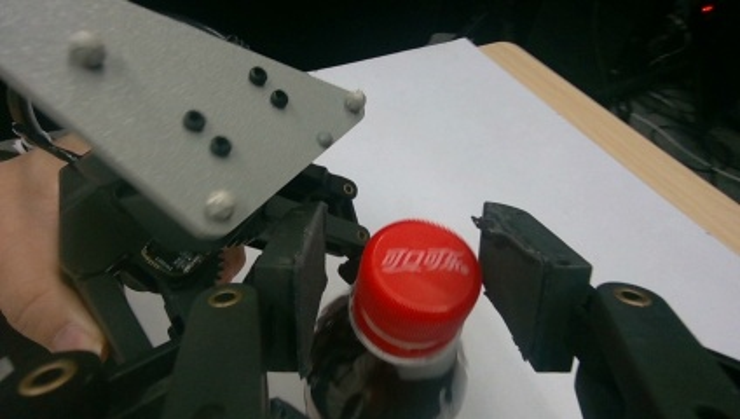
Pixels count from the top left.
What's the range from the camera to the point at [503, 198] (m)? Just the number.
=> 0.377
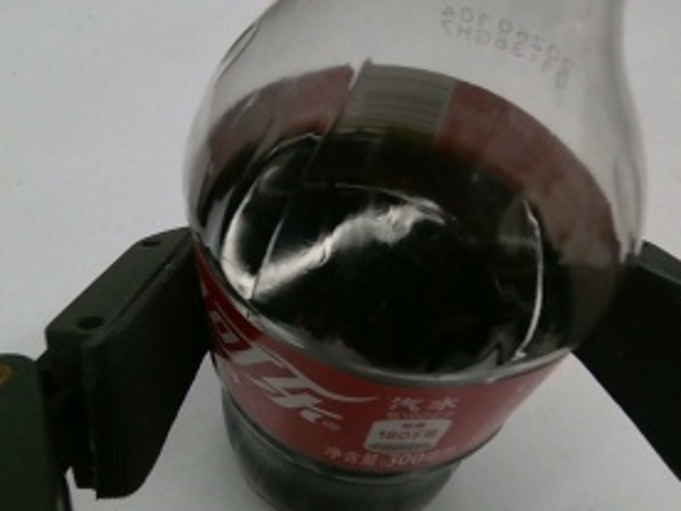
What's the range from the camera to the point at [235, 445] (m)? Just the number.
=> 0.138
